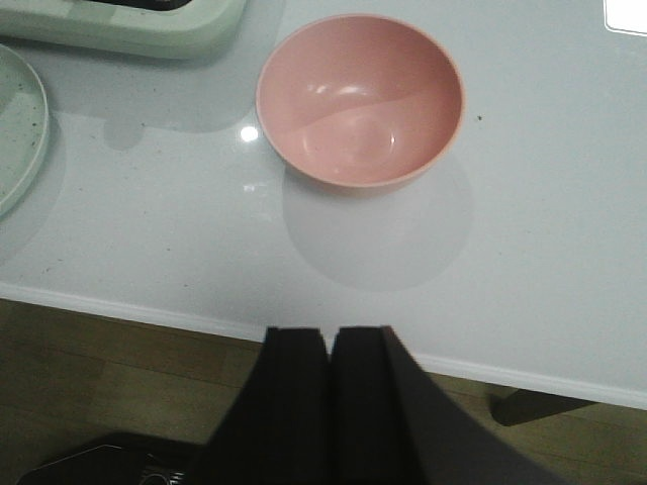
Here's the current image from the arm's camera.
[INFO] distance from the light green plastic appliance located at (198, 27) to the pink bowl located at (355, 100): 121 millimeters
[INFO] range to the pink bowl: 372 millimeters
